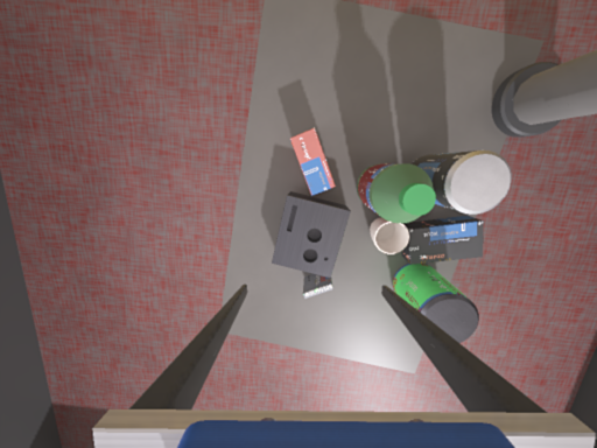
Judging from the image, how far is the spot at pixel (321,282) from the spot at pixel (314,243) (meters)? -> 0.067
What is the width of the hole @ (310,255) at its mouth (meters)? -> 0.022
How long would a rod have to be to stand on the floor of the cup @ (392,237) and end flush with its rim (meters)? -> 0.046
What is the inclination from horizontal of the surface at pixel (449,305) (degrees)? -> 1
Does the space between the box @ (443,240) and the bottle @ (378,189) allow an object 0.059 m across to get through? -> No
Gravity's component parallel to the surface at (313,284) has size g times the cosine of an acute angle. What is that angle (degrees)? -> 1
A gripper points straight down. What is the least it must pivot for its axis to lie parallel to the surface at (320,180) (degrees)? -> 90
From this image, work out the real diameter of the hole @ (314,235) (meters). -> 0.022
